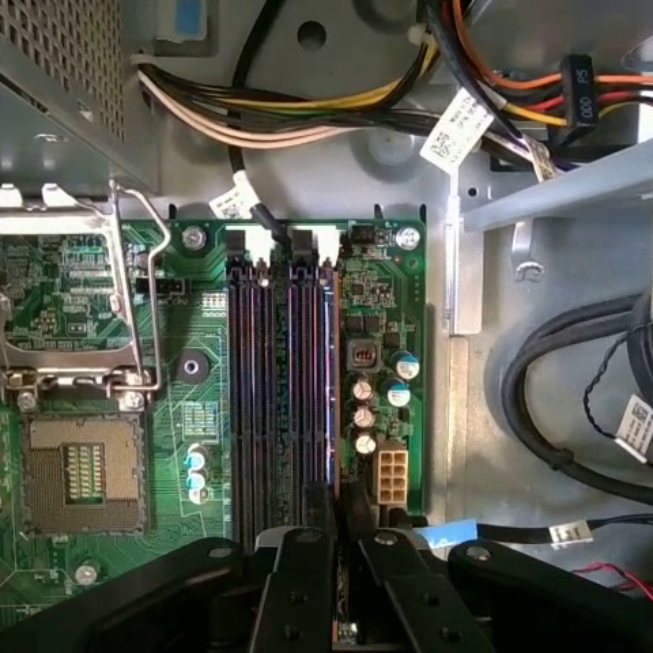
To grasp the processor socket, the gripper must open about 0.04 metres.
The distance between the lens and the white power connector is 0.18 metres.
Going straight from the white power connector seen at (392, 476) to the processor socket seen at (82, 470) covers 0.11 metres.
